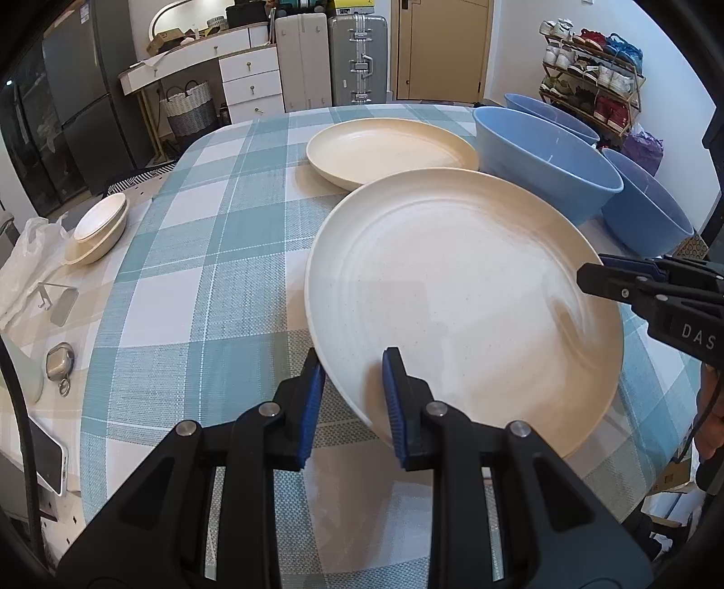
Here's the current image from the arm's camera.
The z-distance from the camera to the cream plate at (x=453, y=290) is 16 centimeters.
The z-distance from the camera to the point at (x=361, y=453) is 15 centimeters.
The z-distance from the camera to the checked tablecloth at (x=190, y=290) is 23 centimeters.
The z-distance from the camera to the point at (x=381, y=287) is 15 centimeters.
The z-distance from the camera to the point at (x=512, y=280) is 16 centimeters.
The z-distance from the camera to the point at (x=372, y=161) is 36 centimeters.
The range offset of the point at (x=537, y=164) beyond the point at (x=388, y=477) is 5 centimeters.
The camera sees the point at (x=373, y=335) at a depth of 14 centimeters.
